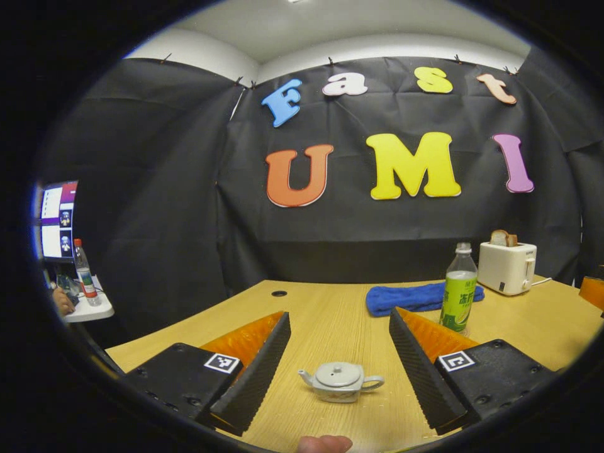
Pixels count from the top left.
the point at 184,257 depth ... 74.5 cm
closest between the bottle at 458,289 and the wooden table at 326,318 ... The bottle
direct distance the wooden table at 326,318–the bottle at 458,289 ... 30.0 cm
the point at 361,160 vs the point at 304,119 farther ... The point at 304,119
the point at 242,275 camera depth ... 87.0 cm
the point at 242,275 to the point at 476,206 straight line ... 100.1 cm
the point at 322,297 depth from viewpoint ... 55.9 cm
